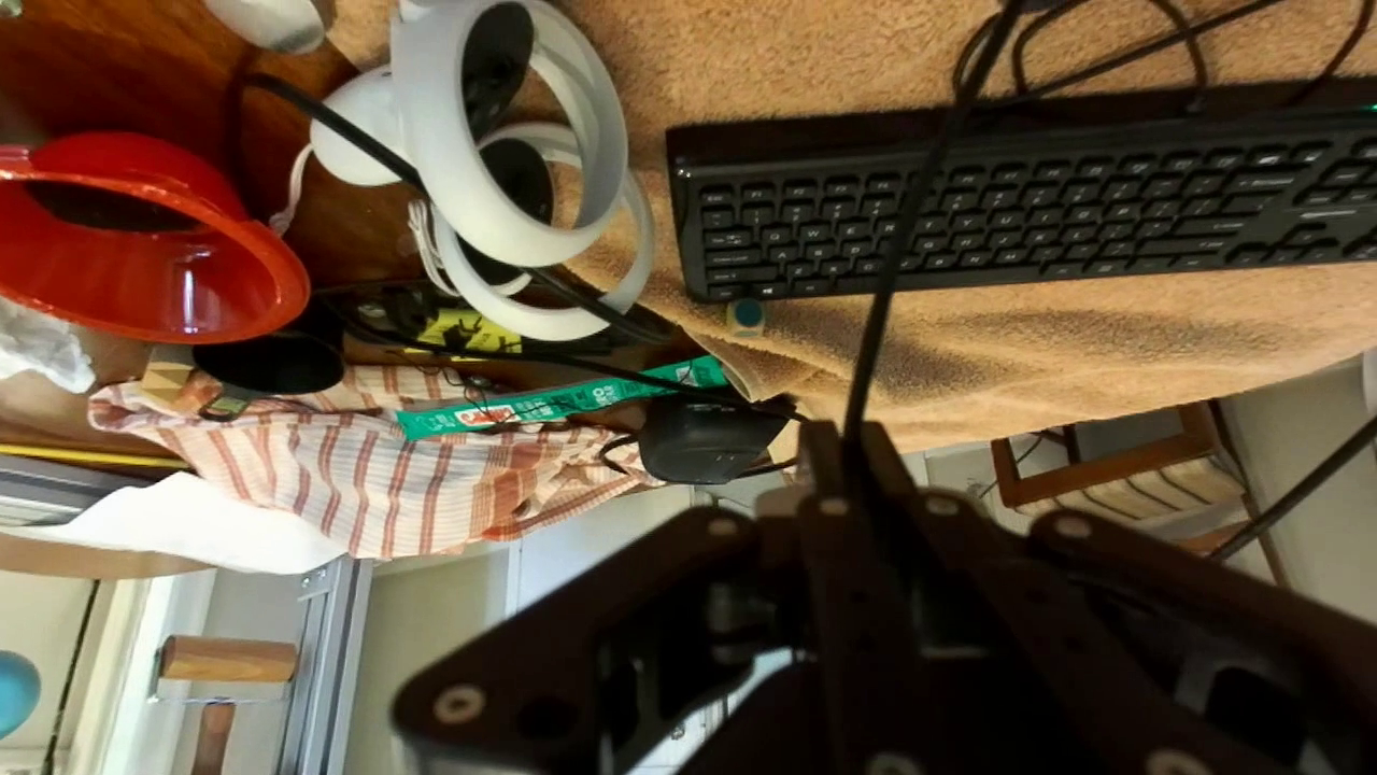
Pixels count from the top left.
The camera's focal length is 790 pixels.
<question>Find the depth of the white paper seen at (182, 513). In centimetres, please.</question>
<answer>71.9</answer>
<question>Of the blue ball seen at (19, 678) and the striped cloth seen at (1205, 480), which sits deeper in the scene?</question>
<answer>striped cloth</answer>
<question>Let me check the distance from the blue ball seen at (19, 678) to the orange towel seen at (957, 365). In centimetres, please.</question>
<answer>75.7</answer>
